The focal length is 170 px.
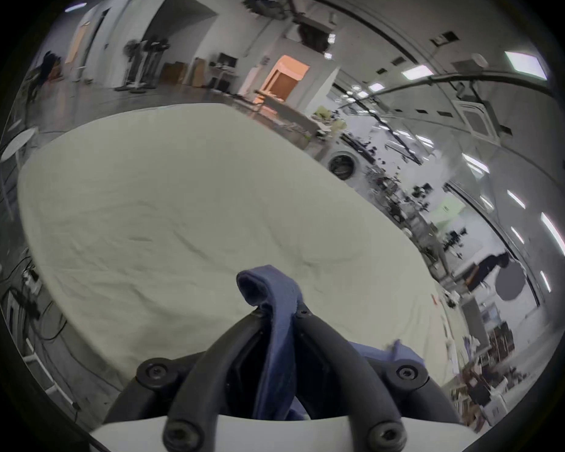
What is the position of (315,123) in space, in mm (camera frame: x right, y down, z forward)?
(369, -1149, 1693)

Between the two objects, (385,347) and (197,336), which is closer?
(197,336)

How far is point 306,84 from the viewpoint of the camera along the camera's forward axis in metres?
4.958

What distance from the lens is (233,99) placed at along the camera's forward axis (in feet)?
14.970

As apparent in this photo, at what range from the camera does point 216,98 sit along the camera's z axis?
3.658 m

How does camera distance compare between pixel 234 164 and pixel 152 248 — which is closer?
pixel 152 248

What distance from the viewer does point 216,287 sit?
0.746 ft

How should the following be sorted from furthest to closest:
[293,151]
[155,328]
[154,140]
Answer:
[293,151] > [154,140] > [155,328]

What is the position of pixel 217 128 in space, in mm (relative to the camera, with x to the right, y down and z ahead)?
(-262, -394, 594)

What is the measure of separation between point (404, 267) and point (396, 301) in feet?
1.029

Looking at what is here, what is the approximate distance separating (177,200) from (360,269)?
0.496 metres

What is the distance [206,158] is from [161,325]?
411 millimetres

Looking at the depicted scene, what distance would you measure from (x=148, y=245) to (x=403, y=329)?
2.188 feet

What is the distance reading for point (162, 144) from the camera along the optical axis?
0.354 meters

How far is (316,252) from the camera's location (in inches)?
16.02

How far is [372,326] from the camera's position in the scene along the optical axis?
1.098ft

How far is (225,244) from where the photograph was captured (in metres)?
0.286

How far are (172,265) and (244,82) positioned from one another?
269.32 inches

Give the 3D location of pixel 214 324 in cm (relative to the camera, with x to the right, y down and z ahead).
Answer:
(-9.0, 13.0, 19.3)

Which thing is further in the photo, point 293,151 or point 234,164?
point 293,151

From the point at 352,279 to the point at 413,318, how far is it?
36.8 centimetres

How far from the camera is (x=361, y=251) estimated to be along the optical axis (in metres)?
0.543

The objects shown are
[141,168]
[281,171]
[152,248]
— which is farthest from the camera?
[281,171]
